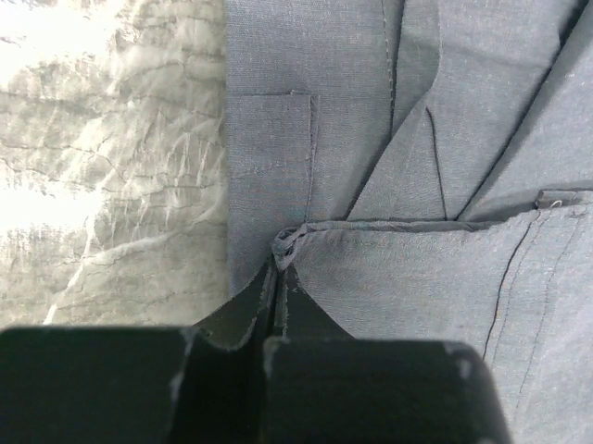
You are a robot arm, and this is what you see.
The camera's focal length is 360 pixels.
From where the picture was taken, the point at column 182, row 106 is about five inches away.
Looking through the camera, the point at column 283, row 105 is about five inches away.
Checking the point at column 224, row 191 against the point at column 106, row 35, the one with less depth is the point at column 106, row 35.
